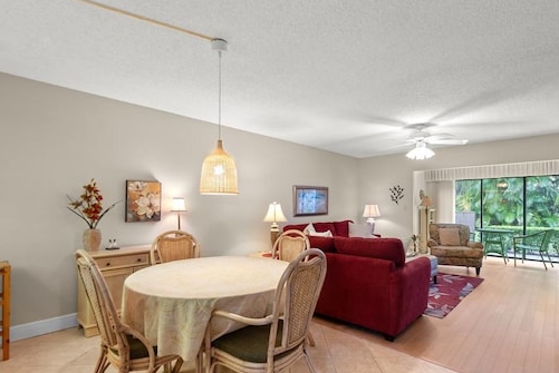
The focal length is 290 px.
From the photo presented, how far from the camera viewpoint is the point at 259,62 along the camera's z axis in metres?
2.58

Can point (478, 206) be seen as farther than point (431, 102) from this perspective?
Yes

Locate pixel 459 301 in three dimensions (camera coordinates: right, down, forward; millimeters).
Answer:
(2346, 1501, 3562)

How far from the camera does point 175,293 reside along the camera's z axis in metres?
1.71

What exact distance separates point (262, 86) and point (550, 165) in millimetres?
5215

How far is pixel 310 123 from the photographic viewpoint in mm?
4404

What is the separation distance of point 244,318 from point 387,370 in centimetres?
137

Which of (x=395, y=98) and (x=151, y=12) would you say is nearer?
(x=151, y=12)

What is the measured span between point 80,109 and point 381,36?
3092 mm

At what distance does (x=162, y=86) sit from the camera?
124 inches

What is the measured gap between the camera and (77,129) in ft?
10.8

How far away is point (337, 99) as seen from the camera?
3.40 meters

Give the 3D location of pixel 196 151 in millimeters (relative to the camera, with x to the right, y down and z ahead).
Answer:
(-1156, -478, 4274)

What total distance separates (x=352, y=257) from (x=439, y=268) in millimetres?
3550

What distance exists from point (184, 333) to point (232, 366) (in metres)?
0.34

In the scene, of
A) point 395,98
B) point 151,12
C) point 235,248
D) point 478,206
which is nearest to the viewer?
point 151,12

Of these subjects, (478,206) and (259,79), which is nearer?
(259,79)

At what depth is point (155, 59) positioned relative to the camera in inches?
102

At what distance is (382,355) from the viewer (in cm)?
235

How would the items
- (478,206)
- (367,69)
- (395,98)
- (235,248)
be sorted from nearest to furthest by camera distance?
(367,69), (395,98), (235,248), (478,206)

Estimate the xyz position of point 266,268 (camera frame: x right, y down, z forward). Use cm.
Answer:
(-10, 66, 228)

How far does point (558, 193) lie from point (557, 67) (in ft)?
13.8

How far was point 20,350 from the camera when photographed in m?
2.64
